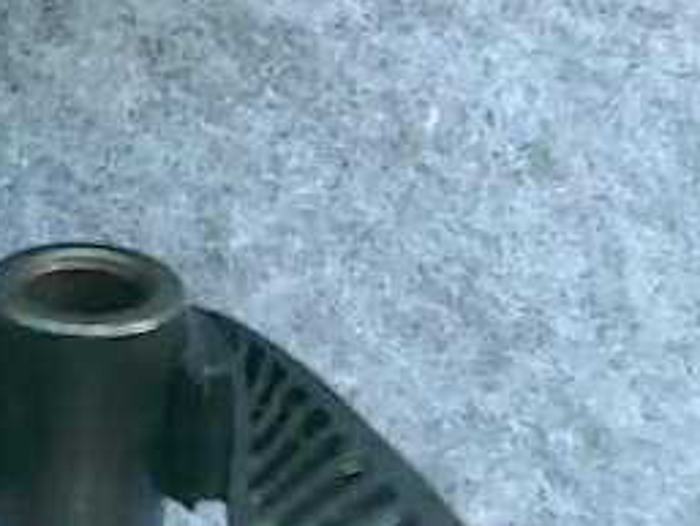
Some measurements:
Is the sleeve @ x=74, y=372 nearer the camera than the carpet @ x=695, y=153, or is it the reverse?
I'd say the sleeve.

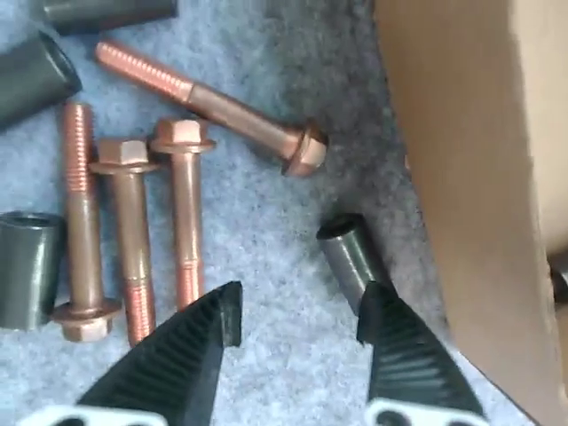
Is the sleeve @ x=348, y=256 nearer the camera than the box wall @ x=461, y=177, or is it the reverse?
I'd say the box wall.

